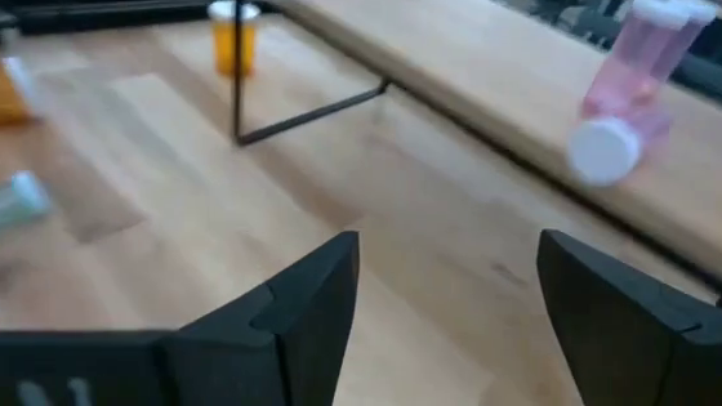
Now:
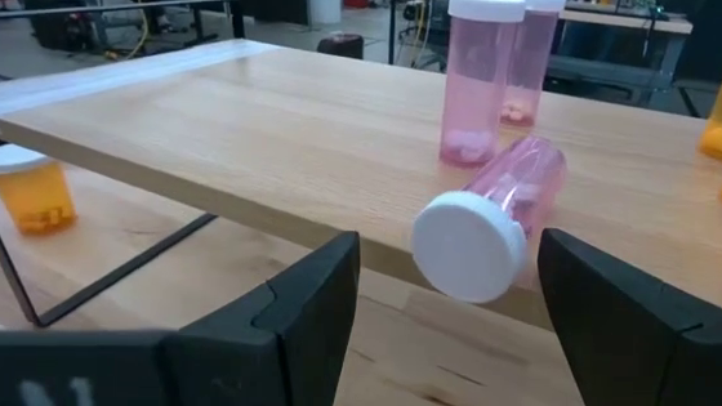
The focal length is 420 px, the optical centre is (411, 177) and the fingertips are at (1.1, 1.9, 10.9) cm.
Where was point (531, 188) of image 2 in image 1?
[647, 137]
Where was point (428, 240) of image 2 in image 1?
[585, 140]
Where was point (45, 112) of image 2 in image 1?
out of view
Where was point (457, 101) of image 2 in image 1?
[607, 73]
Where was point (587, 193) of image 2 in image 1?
[675, 157]
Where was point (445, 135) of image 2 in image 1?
[591, 92]
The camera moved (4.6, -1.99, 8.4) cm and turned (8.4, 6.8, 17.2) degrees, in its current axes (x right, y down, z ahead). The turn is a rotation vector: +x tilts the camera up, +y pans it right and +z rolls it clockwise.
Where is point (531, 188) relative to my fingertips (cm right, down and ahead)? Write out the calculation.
Same point in image 1: (647, 137)
Lens distortion: small
Without the rotation = (647, 137) rotated by (-8.4, -6.8, -17.2) degrees = (572, 142)
Disparity in y = 142 - 188 = -46 px
Pixels from centre = 142 - 177 = -35 px
Depth = (focal length * move down - pixels from centre * move ahead) / disparity = (420 * (-1.99) - (-35) * 8.4) / (-46) = (-835.8 - (-294)) / (-46) = -541.8 / (-46) = 11.8 cm
Right of the camera = (x - centre x) * depth / focal length = (531 - 411) * 11.8 / 420 = 3.4 cm
Down from the camera = (y - centre y) * depth / focal length = (188 - 177) * 11.8 / 420 = 0.3 cm
Offset = (right, down, depth) - fingertips = (3.4, 0.3, 11.8) - (1.1, 1.9, 10.9) = (2.3, -1.6, 0.9) cm
Would the fingertips close on that exact spot? maybe
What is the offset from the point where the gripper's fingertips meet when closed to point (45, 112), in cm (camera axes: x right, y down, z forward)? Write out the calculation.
Same point in image 1: out of view, so can't triangulate
Estimated depth: about 18.3 cm
Right of the camera: about -16.2 cm
Down from the camera: about -2.9 cm
Offset = (right, down, depth) - fingertips = (-16.2, -2.9, 18.3) - (1.1, 1.9, 10.9) = (-17.3, -4.8, 7.4) cm
Would the fingertips close on that exact spot? no
